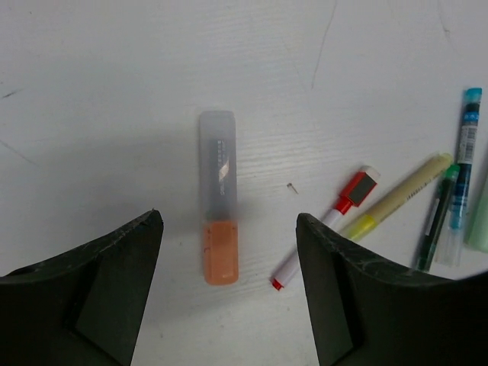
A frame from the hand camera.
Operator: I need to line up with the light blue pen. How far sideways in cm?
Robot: Close to 17.5 centimetres to the right.
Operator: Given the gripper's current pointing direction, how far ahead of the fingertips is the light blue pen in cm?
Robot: 2.5 centimetres more.
